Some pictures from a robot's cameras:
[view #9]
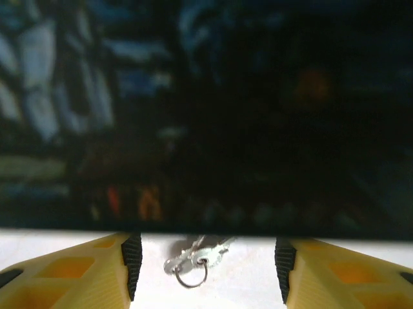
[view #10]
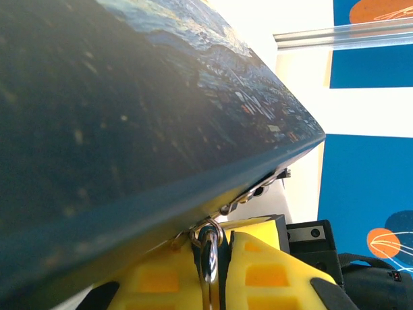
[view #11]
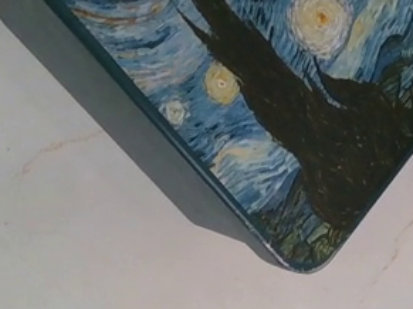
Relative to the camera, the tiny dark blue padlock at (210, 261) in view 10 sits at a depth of 70 millimeters.
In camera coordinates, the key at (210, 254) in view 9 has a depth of 115 millimeters.
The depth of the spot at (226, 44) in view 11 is 156 millimeters.
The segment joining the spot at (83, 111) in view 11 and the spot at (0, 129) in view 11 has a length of 29 millimeters.
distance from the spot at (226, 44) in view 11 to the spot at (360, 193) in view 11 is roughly 68 millimeters
